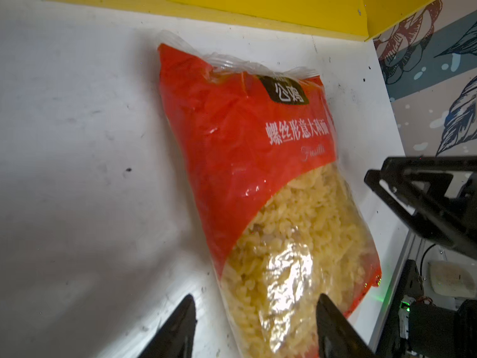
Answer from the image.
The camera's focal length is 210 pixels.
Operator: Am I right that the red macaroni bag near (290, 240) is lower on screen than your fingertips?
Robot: no
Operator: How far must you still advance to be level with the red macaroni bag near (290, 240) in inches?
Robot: roughly 1.5 inches
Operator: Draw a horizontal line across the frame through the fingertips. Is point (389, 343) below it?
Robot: yes
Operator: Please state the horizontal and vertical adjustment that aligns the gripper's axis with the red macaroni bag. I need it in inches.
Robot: right 0.9 inches and up 0.1 inches
